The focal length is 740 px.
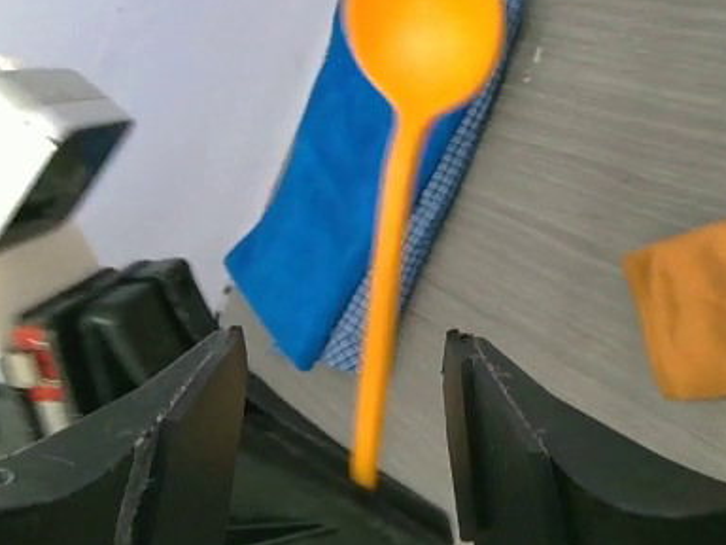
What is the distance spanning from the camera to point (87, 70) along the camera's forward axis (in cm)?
64.2

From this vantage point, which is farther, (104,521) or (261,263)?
(261,263)

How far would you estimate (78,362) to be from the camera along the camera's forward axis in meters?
0.184

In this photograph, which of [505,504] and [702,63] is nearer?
[505,504]

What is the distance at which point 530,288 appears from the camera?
0.468 meters

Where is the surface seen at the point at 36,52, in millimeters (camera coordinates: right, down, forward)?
(-273, -185, 613)

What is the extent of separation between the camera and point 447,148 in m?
0.519

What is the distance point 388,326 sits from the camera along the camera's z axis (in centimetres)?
19.9

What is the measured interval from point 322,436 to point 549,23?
0.376 metres

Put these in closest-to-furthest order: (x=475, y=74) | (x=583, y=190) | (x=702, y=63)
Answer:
(x=475, y=74)
(x=702, y=63)
(x=583, y=190)

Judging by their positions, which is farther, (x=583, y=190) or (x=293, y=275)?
(x=293, y=275)

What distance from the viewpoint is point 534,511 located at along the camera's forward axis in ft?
0.271

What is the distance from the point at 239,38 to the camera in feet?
2.314

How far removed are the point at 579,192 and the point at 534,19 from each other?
0.136 m

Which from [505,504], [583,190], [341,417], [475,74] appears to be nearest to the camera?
[505,504]

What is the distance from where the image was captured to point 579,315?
1.442 feet

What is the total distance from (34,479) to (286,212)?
54.9 cm

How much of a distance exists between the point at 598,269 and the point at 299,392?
0.920ft

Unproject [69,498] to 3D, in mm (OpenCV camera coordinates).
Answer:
(-26, 20, 65)

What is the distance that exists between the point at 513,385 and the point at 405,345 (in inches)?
16.81

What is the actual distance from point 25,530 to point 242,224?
74.7 cm

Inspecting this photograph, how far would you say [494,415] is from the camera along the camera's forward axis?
4.16 inches

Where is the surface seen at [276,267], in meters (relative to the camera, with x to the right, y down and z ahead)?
(-0.070, -0.004, 0.605)
